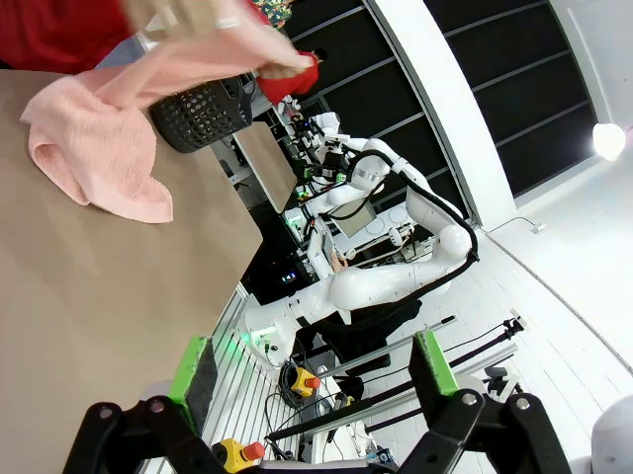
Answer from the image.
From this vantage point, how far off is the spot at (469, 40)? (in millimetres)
Approximately 3836 millimetres
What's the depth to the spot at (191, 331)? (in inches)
Approximately 23.7 inches
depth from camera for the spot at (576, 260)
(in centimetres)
Approximately 275.8 centimetres
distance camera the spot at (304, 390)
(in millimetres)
Approximately 1120 millimetres
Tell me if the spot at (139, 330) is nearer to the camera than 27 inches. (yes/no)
Yes
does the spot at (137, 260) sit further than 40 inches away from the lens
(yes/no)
No
